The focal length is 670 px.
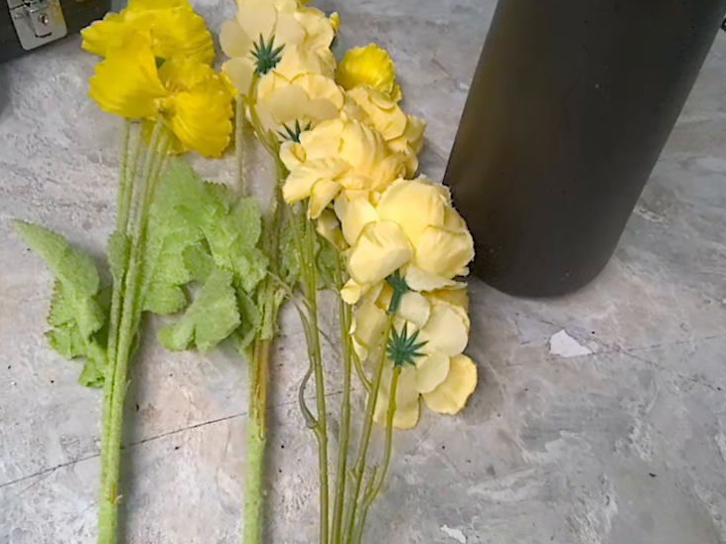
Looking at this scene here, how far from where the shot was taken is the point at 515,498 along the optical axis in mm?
291

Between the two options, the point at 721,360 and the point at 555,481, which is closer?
the point at 555,481

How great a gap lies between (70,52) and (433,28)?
9.63 inches

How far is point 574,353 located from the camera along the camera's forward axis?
342mm

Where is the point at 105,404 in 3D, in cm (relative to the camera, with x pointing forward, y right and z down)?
(28.6, -11.1, 5.4)

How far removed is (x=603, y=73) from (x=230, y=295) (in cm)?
18.0

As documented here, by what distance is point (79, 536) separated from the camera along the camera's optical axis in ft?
0.86

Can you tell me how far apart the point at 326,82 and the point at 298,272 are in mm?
93

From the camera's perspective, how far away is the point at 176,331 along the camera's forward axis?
31.1cm

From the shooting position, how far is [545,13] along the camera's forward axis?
26.4cm

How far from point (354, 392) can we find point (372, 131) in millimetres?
122

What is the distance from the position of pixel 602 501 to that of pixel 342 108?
225 millimetres

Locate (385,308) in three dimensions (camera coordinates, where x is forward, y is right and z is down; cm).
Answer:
(30.2, 1.1, 1.6)

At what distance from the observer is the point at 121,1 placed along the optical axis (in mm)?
474

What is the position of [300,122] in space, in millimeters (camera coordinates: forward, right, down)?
(360, -32, -72)

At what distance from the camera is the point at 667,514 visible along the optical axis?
0.964 ft

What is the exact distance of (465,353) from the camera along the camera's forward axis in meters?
0.34

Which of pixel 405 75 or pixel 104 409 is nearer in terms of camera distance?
pixel 104 409

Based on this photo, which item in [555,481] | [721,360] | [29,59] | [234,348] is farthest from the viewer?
[29,59]

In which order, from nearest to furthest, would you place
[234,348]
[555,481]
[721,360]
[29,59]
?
[555,481] → [234,348] → [721,360] → [29,59]

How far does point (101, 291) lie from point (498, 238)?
198 millimetres

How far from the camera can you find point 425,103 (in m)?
0.45

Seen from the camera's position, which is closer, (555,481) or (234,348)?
(555,481)
